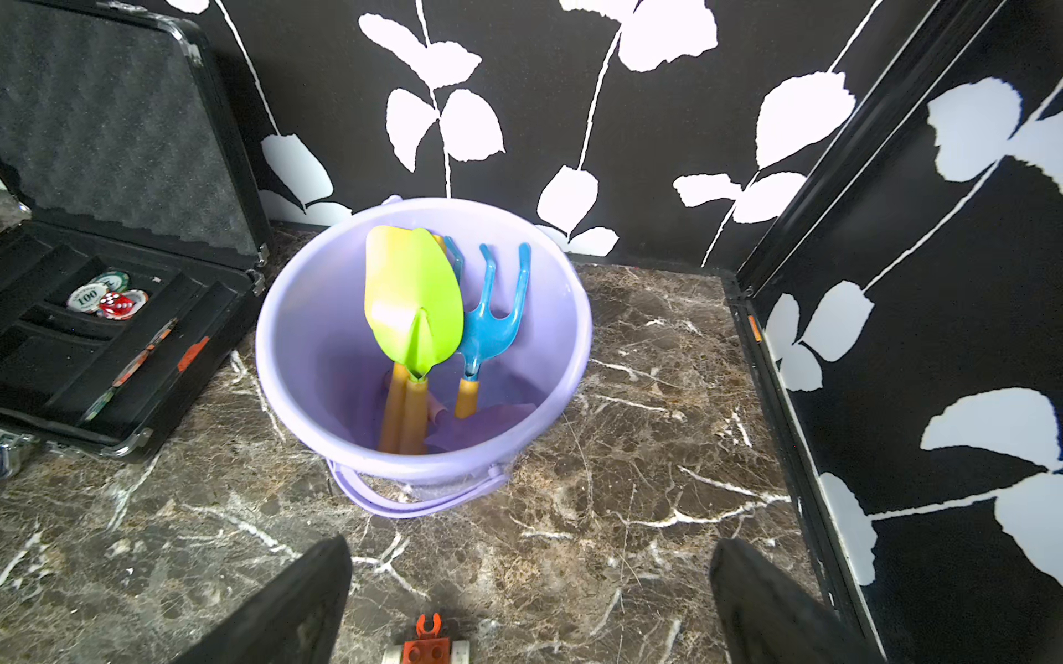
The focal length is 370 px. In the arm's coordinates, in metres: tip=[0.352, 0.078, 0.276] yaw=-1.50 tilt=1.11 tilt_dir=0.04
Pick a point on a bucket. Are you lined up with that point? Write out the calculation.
Bucket: pixel (323, 361)
Spot straight below the gripper: (505, 613)
Gap right in the picture ≈ -0.143 m
Gap up in the picture ≈ 0.135 m
Picture right, in the arm's axes = (cos(yaw), sin(yaw)) = (cos(-1.50), sin(-1.50)) = (0.071, -0.997)
Picture up, in the arm's axes = (-sin(yaw), cos(yaw)) = (0.997, 0.071)
Move = gap right × picture right + gap up × picture up = -0.143 × (0.071, -0.997) + 0.135 × (0.997, 0.071) = (0.124, 0.152) m
Goal = tip + move = (0.352, 0.078) + (0.124, 0.152) = (0.476, 0.230) m
Distance to move = √(0.124² + 0.152²) = 0.196 m
Lined up (within 0.02 m)? 0.196 ≥ 0.02, so no
